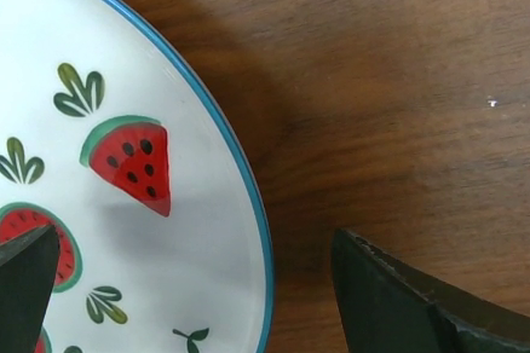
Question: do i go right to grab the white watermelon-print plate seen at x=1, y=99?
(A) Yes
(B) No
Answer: B

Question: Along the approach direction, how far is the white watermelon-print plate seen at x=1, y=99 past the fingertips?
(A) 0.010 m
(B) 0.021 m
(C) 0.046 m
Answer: C

